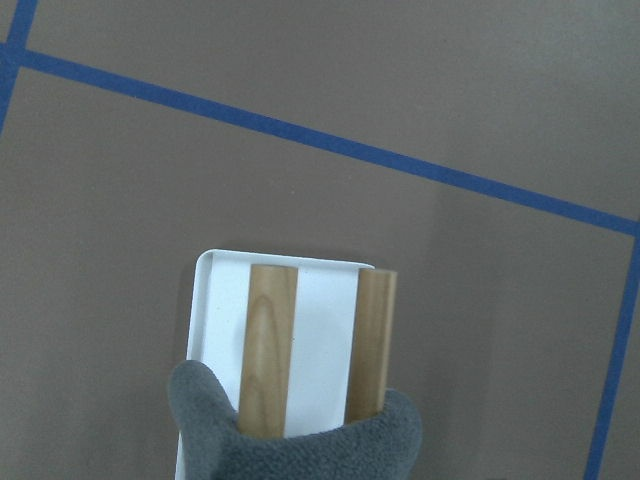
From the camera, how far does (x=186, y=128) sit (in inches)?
10.50

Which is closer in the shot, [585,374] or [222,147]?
[222,147]

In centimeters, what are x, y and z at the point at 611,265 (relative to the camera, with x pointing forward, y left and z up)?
(30.5, -19.1, -1.5)

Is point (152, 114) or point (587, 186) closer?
point (152, 114)

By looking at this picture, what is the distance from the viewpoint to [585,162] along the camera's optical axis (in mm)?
302

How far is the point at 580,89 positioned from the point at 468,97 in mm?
78

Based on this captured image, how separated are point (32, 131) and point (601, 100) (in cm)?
34.8

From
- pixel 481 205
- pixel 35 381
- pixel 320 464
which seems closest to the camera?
pixel 320 464

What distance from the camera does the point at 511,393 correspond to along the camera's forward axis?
294mm

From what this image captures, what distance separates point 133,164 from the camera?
0.861ft

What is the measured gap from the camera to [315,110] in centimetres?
27.7

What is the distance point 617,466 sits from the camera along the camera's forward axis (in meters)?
0.304

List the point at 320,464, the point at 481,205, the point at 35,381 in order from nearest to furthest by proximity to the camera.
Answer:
the point at 320,464, the point at 35,381, the point at 481,205

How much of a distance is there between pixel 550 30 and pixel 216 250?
0.254 m

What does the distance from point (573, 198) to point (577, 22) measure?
0.379ft

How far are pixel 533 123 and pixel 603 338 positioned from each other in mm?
147

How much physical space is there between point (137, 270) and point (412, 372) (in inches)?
6.82

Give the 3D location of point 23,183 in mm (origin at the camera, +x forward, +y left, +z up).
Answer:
(254, 163, 32)

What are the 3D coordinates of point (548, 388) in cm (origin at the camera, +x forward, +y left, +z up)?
(29.8, -14.6, -9.3)

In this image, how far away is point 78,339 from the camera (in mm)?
257

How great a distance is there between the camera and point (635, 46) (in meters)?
0.308

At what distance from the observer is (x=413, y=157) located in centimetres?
28.6

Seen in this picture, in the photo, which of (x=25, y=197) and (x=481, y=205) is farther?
(x=481, y=205)
